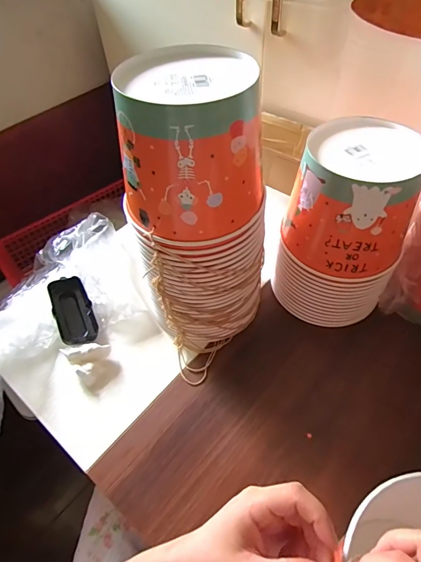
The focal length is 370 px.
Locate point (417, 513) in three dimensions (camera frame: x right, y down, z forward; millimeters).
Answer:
(222, 249, 395)

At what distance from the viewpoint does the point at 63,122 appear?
1104mm

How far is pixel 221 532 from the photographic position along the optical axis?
10.28 inches

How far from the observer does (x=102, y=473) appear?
0.42 metres

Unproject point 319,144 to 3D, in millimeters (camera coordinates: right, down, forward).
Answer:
(126, -157, 424)

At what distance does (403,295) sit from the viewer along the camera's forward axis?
1.603ft

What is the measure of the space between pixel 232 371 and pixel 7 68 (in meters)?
1.01

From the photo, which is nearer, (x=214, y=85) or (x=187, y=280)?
(x=214, y=85)

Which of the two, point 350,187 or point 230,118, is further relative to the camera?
point 350,187

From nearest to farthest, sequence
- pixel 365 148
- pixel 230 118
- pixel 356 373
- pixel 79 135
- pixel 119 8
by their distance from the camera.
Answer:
1. pixel 230 118
2. pixel 365 148
3. pixel 356 373
4. pixel 119 8
5. pixel 79 135

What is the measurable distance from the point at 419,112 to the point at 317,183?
405mm

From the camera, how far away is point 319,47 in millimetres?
544

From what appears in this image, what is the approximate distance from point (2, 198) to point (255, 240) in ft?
3.33

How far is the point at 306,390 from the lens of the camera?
18.87 inches

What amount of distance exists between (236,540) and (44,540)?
1078 millimetres

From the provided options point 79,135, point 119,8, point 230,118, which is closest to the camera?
point 230,118

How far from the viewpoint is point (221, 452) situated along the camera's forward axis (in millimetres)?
432

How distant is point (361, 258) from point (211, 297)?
0.18 meters

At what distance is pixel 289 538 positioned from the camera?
0.901ft

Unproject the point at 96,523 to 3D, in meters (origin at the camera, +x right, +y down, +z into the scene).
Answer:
(-0.154, 0.326, 0.496)

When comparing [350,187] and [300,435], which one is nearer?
[350,187]

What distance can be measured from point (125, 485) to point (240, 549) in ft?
0.69

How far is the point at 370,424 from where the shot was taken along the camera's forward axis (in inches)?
17.47
